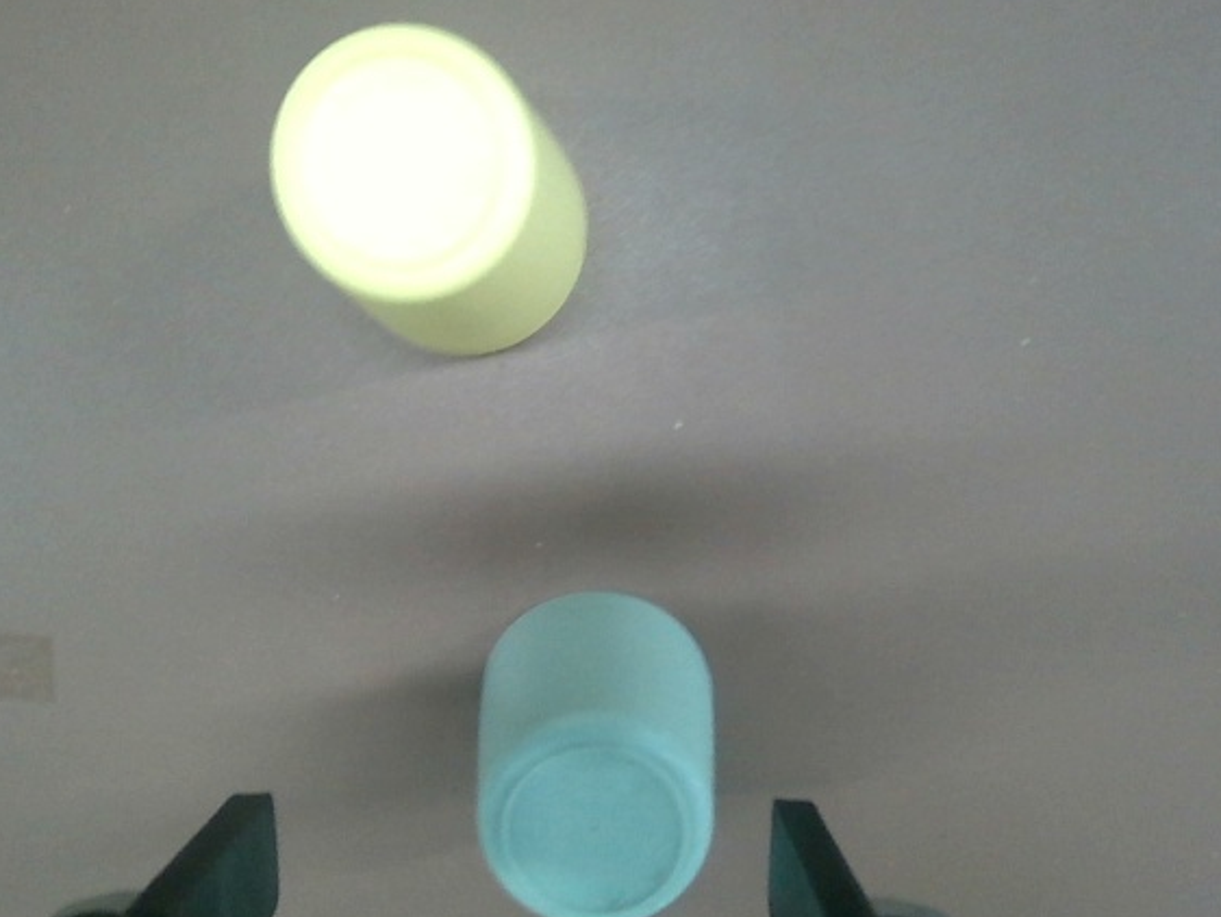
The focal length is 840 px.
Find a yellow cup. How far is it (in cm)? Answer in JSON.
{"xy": [424, 190], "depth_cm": 17.4}
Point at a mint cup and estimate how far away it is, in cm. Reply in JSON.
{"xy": [594, 783], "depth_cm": 19.6}
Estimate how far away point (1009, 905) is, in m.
0.29
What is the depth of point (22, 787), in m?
0.29
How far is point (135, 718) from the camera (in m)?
0.28
